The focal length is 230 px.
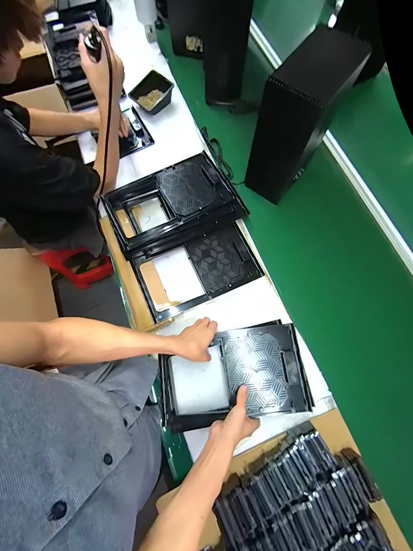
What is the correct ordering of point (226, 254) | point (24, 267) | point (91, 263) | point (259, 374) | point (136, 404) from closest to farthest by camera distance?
point (136, 404), point (259, 374), point (226, 254), point (24, 267), point (91, 263)

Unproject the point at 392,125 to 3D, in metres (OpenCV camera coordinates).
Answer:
(0.742, -0.601, 0.914)

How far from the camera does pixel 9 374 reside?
221 millimetres

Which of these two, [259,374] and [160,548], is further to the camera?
[259,374]

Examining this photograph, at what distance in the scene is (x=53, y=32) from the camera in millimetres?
946

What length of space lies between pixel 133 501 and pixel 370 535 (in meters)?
0.53

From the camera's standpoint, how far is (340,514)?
1.566 feet

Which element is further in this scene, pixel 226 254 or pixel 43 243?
pixel 43 243

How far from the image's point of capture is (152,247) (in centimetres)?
65.8

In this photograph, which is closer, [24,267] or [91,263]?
[24,267]

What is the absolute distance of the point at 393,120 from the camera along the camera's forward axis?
90.8 centimetres

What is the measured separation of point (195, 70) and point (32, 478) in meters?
1.25

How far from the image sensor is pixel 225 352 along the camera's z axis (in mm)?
570

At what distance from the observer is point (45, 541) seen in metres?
0.17

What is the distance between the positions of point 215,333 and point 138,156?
27.57 inches

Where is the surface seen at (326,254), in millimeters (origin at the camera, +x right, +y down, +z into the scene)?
(370, -63, 706)

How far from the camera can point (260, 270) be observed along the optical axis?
69.8 centimetres

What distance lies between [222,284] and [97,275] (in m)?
1.03

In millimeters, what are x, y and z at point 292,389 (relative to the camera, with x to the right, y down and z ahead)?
(199, 264, 531)

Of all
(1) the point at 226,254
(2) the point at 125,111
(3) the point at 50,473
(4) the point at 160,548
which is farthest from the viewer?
(2) the point at 125,111

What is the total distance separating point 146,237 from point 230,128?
2.090ft

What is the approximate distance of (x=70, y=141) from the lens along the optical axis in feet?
3.38

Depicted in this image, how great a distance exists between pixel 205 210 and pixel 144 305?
31.8 cm
